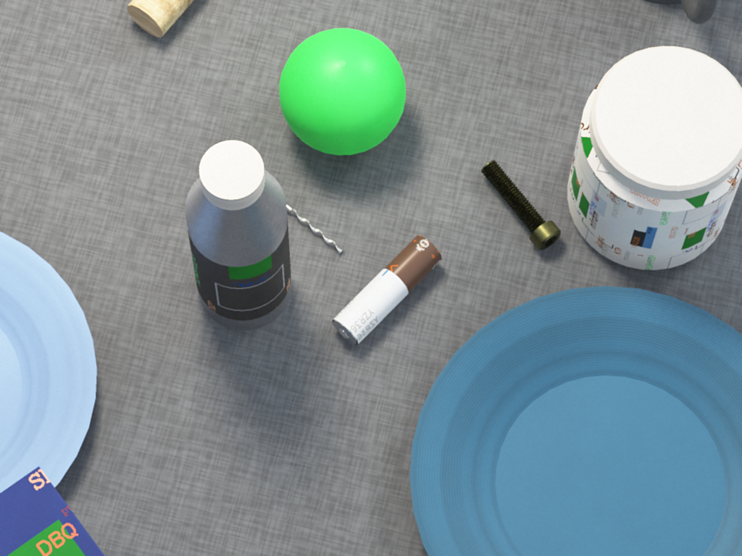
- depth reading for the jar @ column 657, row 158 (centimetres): 116
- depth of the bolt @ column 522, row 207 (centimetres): 125
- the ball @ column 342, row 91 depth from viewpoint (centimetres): 122
